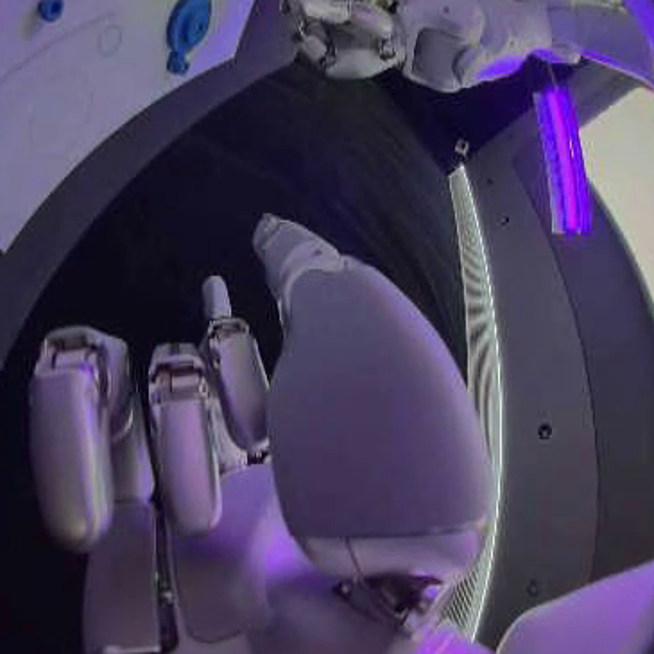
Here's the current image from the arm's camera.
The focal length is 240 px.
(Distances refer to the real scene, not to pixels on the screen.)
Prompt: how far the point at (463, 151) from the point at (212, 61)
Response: 3.01 metres

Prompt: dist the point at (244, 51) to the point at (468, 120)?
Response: 2.76 metres

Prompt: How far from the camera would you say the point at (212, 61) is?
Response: 0.24 metres

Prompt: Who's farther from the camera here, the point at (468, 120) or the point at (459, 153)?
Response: The point at (459, 153)

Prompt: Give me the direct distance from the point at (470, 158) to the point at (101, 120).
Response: 3.18 metres

